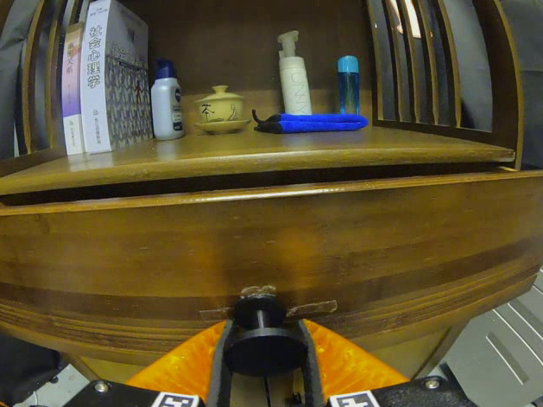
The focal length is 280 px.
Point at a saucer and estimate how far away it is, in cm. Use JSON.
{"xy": [222, 127], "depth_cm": 38.4}
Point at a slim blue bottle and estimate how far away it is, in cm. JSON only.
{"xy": [348, 85], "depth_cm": 40.1}
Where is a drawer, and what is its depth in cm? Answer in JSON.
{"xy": [257, 245], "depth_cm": 13.0}
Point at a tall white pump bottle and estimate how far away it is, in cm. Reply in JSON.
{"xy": [293, 74], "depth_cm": 39.4}
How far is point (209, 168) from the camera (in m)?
0.188
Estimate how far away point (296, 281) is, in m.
0.138
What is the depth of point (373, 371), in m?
0.082
